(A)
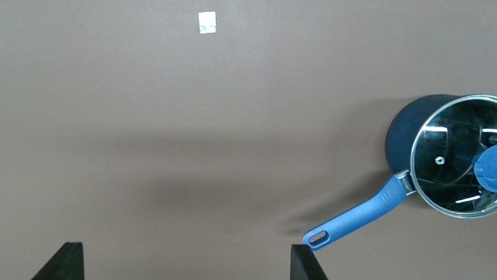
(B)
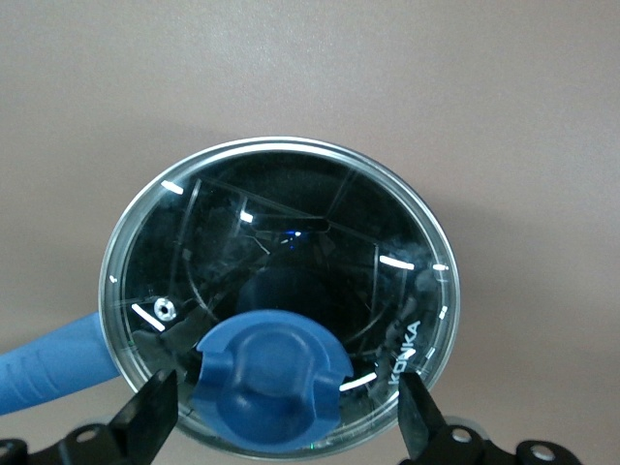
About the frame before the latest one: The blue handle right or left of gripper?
right

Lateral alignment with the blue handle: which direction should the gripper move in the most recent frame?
left

